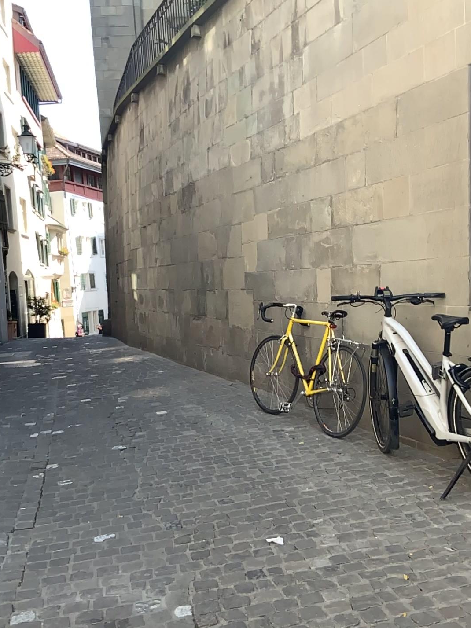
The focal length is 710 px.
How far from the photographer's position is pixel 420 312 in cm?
452

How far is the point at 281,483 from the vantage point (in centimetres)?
415

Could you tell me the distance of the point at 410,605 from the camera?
2572mm

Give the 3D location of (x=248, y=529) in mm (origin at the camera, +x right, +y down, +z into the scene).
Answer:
(67, 1060, 3479)

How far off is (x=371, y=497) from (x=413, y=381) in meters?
0.75

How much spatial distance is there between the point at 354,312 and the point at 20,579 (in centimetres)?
276

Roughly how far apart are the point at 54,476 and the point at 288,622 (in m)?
2.50

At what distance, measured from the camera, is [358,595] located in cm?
269

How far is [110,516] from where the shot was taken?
3.84 m

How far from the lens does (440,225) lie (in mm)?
4345

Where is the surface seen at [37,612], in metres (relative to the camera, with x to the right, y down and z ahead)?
(-0.78, 1.18, 2.84)

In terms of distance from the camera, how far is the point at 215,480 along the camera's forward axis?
432 cm

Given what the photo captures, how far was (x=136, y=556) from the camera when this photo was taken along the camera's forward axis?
3289 millimetres

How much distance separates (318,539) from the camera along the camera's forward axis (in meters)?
3.28

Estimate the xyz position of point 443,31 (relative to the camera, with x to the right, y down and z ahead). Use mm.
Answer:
(1258, -1708, 4201)
